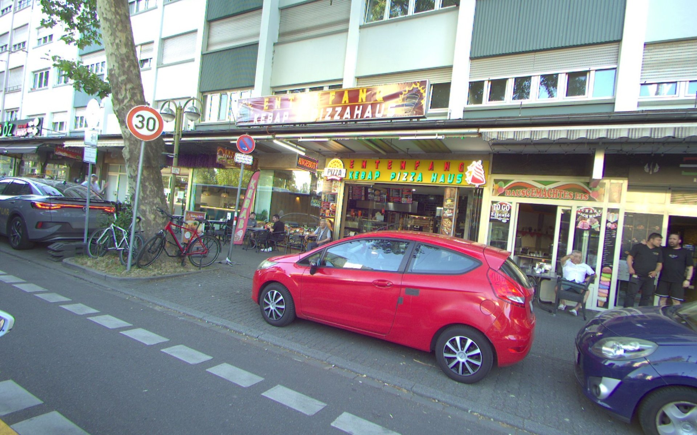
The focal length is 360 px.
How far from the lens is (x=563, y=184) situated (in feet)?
27.3

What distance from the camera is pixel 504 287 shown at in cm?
374

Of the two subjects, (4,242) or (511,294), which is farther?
(4,242)

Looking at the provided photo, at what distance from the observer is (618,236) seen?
7.77m

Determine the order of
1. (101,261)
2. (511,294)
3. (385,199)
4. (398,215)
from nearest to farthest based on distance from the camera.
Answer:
(511,294) → (101,261) → (385,199) → (398,215)

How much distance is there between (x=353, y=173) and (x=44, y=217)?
299 inches

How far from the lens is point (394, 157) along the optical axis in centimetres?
1048

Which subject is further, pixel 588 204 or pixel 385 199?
pixel 385 199

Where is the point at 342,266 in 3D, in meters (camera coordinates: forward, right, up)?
(5.01, -0.10, -0.53)

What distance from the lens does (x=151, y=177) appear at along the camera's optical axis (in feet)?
22.9

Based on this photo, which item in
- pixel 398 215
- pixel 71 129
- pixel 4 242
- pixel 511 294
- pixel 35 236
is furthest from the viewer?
pixel 71 129

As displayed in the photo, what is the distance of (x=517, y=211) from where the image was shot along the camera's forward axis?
8.84m

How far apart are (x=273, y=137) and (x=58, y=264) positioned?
18.3 feet

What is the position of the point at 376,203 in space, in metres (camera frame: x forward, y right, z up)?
(15.23, 1.12, 0.97)

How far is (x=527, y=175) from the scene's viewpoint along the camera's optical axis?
871cm

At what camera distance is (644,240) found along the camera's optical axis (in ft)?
26.6

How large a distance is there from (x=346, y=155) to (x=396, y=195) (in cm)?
340

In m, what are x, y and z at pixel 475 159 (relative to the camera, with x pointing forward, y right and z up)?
(9.31, 3.24, 1.69)

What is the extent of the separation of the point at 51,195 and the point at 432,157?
923 centimetres

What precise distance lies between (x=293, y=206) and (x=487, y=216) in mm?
7801

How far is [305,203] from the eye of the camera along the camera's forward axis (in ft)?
49.2

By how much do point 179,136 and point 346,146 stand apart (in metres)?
4.79

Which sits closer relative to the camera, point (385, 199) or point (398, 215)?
point (385, 199)
